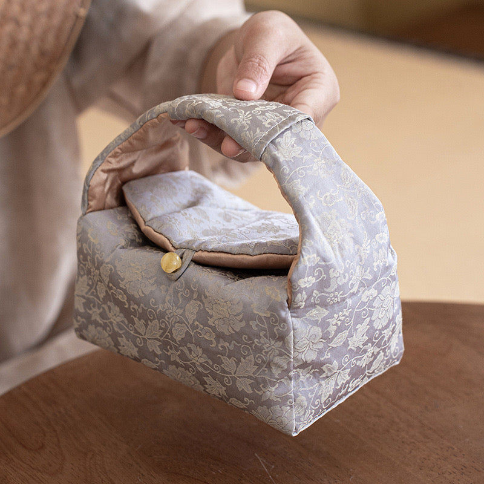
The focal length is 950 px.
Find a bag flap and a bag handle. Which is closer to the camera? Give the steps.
Bag flap: at (211, 222), depth ~ 59.6 cm
Bag handle: at (300, 184), depth ~ 52.3 cm
Comparison: 52.3 < 59.6
Closer: bag handle
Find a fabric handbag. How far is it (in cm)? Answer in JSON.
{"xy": [239, 264], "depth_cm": 54.9}
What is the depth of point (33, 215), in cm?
83.5
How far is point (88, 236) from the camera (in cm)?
59.5
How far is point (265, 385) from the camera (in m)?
0.530
